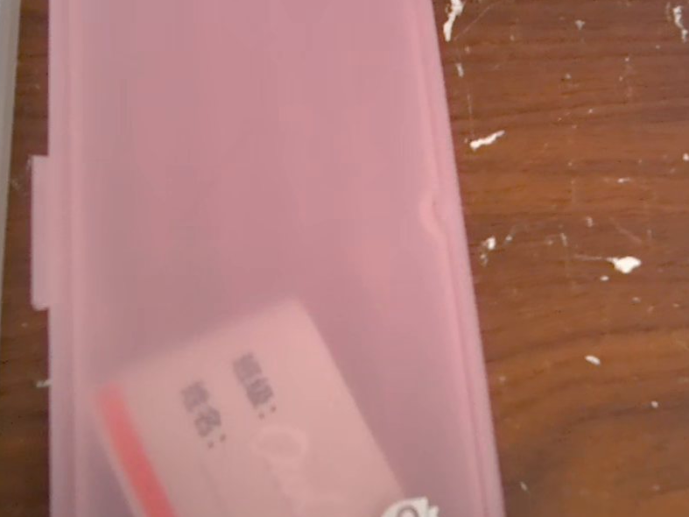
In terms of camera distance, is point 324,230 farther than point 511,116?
No

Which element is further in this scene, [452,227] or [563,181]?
[563,181]

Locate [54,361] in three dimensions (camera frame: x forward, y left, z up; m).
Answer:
(0.101, 0.049, -0.017)

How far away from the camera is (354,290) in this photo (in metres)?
0.11

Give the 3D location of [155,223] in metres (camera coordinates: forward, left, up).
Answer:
(0.111, 0.034, 0.005)

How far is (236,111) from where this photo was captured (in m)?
0.12

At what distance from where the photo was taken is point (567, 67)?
0.515 feet

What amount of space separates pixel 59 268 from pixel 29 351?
0.066 feet

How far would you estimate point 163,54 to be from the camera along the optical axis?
0.398ft

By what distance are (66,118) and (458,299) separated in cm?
8.0

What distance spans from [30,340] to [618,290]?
0.13m

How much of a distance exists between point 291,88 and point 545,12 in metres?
0.08

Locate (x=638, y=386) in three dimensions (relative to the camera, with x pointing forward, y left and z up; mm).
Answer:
(135, -69, -29)

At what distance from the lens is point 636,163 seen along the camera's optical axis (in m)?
0.15

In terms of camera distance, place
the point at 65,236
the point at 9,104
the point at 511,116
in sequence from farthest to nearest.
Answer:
the point at 511,116 > the point at 9,104 > the point at 65,236

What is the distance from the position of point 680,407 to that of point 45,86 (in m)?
0.16

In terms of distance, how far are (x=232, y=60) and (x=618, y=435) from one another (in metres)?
0.11

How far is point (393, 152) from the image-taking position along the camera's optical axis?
0.12m

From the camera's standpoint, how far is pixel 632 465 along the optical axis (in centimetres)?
12.8

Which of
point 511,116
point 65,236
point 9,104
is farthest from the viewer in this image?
point 511,116

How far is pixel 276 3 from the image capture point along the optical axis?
0.424ft

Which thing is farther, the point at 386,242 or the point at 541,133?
the point at 541,133

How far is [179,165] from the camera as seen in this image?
11.5cm
